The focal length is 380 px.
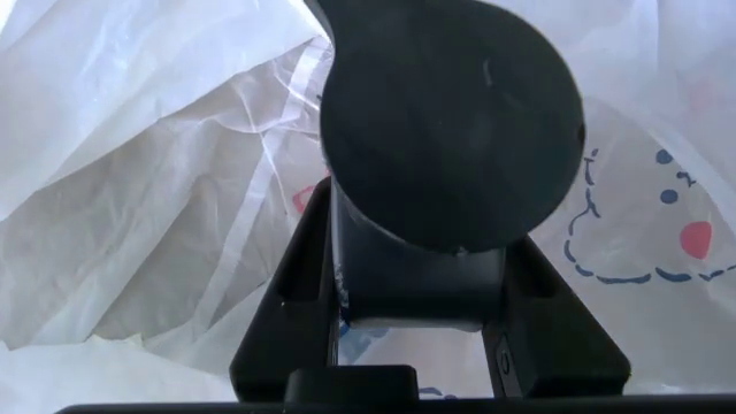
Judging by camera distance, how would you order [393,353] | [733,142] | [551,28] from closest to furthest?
[733,142] → [551,28] → [393,353]

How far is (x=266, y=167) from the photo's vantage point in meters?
0.183

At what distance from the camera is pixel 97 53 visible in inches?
6.18

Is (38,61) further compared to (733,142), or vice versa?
(38,61)

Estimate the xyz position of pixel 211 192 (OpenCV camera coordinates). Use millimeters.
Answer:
(-74, -6, 178)

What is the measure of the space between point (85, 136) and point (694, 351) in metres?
0.238

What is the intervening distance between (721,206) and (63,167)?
0.803ft

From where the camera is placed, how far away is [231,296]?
0.168 metres

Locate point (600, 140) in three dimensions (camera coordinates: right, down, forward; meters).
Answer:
(0.081, -0.022, 0.128)

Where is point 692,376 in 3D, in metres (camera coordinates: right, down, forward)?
(0.088, 0.047, 0.100)

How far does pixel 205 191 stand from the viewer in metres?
0.177

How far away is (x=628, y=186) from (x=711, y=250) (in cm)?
2.8

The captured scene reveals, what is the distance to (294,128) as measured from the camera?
0.618 ft

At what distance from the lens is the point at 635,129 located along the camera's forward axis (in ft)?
0.390

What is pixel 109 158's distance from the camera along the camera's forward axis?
6.82 inches

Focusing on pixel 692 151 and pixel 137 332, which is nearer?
pixel 692 151

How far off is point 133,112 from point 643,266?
0.213 metres

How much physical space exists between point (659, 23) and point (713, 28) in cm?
1.2

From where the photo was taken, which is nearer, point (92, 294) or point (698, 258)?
point (698, 258)

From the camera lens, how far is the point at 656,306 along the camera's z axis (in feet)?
0.370

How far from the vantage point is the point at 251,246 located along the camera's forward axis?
17.4 centimetres

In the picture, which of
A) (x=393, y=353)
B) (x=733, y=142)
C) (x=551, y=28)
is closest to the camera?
(x=733, y=142)

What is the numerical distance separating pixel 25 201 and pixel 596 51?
0.236 m
